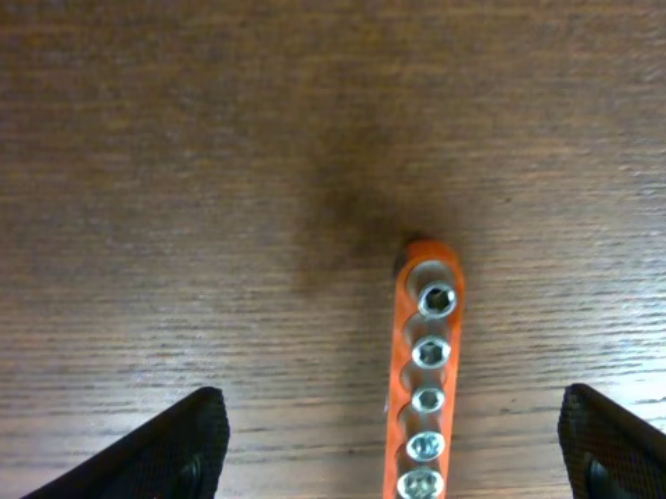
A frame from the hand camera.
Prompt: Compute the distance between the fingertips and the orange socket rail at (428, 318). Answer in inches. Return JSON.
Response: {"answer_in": 0.8}

